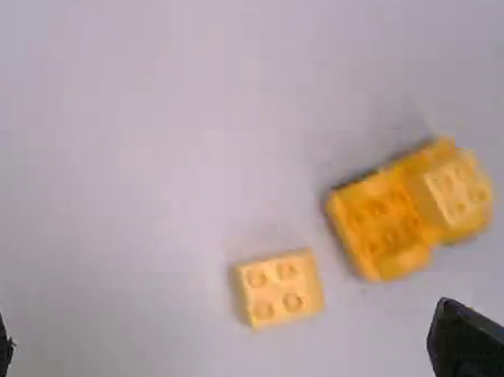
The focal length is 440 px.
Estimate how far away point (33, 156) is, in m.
0.228
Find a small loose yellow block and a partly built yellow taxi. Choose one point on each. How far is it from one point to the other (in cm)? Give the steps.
Small loose yellow block: pixel (279, 287), depth ≈ 22.4 cm
Partly built yellow taxi: pixel (384, 221), depth ≈ 24.2 cm
Difference across the image ≈ 7.0 cm
Depth difference = 24.2 − 22.4 = 1.8 cm
Straight-line distance = √(difference across the image² + depth difference²) = √(7.0² + 1.8²) = 7.2 cm
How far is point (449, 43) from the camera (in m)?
0.307
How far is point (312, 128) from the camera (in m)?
0.269
